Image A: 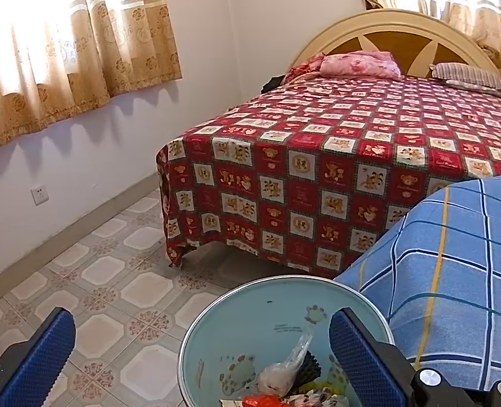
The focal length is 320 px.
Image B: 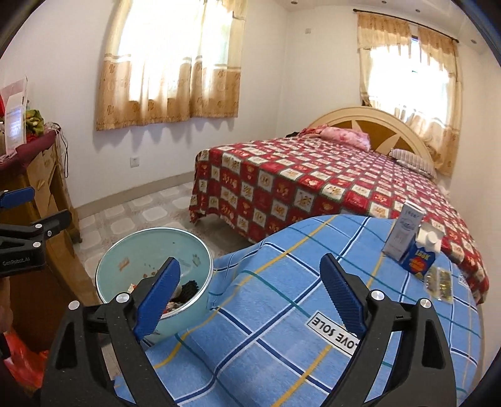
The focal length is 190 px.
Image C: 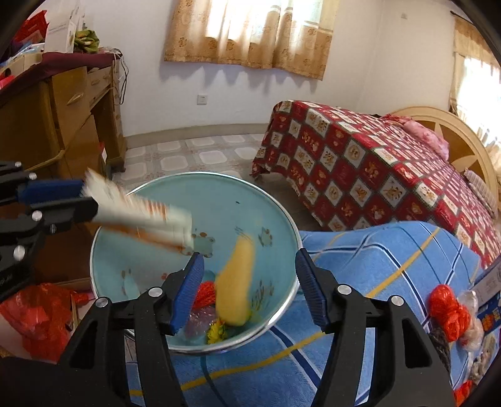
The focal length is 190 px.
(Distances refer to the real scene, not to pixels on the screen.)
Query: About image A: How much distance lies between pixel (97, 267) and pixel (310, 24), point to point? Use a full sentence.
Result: The vector from pixel (97, 267) to pixel (310, 24) has a length of 8.1 ft.
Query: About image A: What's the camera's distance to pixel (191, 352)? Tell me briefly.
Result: The depth of pixel (191, 352) is 1.0 ft.
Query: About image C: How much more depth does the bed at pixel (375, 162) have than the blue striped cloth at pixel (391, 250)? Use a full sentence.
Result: Relative to the blue striped cloth at pixel (391, 250), the bed at pixel (375, 162) is further back by 1.1 ft.
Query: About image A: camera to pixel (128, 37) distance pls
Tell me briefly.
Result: The range from the camera to pixel (128, 37) is 5.4 ft.
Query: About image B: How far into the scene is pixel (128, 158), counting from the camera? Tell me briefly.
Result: Pixel (128, 158) lies at roughly 4.7 ft from the camera.
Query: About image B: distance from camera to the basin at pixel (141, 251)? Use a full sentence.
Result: Along the camera's viewing axis, the basin at pixel (141, 251) is 1.2 ft out.
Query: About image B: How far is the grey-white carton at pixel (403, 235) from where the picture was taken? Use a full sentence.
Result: The grey-white carton at pixel (403, 235) appears at a camera distance of 1.0 ft.
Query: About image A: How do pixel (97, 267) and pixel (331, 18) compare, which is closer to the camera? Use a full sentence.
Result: Of pixel (331, 18) and pixel (97, 267), the one nearer the lens is pixel (97, 267).
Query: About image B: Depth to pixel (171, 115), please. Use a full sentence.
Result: The distance from the camera to pixel (171, 115) comes out to 5.0 ft.
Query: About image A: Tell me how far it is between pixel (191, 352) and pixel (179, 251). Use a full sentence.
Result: A straight line from pixel (191, 352) to pixel (179, 251) would be 3.3 ft long.
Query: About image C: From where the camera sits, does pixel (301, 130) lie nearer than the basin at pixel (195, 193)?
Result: No.
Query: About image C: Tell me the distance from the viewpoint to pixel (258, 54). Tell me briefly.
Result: From the lens, pixel (258, 54) is about 4.0 ft away.
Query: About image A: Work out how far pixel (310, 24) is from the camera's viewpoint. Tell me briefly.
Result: Measured from the camera, pixel (310, 24) is 7.9 ft away.
